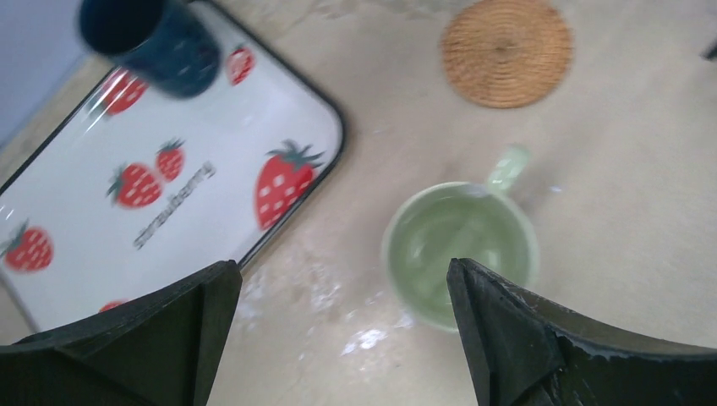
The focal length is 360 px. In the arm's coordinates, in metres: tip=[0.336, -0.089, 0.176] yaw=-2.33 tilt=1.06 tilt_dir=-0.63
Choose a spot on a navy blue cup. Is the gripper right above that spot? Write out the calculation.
Navy blue cup: at (177, 41)
Spot straight below the gripper: (398, 277)
Gap right in the image ~ -0.177 m
Gap up in the image ~ 0.198 m
Image right, in the arm's axes = (cos(yaw), sin(yaw)) = (cos(-2.33), sin(-2.33)) = (-0.688, -0.725)
Image up, in the arm's axes = (-sin(yaw), cos(yaw)) = (0.725, -0.688)
Move = gap right * image right + gap up * image up = -0.177 * (-0.688, -0.725) + 0.198 * (0.725, -0.688) = (0.265, -0.008) m
Goal = tip + move = (0.336, -0.089) + (0.265, -0.008) = (0.601, -0.097) m
Length of the move = sqrt(0.265**2 + (-0.008)**2) = 0.265 m
Lined up (within 0.02 m)? 0.265 >= 0.02, so no
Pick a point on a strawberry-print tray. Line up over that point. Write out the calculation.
Strawberry-print tray: at (165, 181)
Spot straight below the gripper: (398, 277)
Gap right in the image ~ -0.230 m
Gap up in the image ~ 0.094 m
Image right, in the arm's axes = (cos(yaw), sin(yaw)) = (cos(-2.33), sin(-2.33)) = (-0.688, -0.725)
Image up, in the arm's axes = (-sin(yaw), cos(yaw)) = (0.725, -0.688)
Move = gap right * image right + gap up * image up = -0.230 * (-0.688, -0.725) + 0.094 * (0.725, -0.688) = (0.226, 0.102) m
Goal = tip + move = (0.336, -0.089) + (0.226, 0.102) = (0.562, 0.013) m
Length of the move = sqrt(0.226**2 + 0.102**2) = 0.248 m
Lined up before the move (within 0.02 m)? 0.248 >= 0.02, so no
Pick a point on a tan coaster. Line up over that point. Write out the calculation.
Tan coaster: at (506, 46)
Spot straight below the gripper: (398, 277)
Gap right in the image ~ 0.100 m
Gap up in the image ~ 0.194 m
Image right, in the arm's axes = (cos(yaw), sin(yaw)) = (cos(-2.33), sin(-2.33)) = (-0.688, -0.725)
Image up, in the arm's axes = (-sin(yaw), cos(yaw)) = (0.725, -0.688)
Move = gap right * image right + gap up * image up = 0.100 * (-0.688, -0.725) + 0.194 * (0.725, -0.688) = (0.072, -0.206) m
Goal = tip + move = (0.336, -0.089) + (0.072, -0.206) = (0.408, -0.295) m
Length of the move = sqrt(0.072**2 + (-0.206)**2) = 0.218 m
Lined up before the move (within 0.02 m)? 0.218 >= 0.02, so no
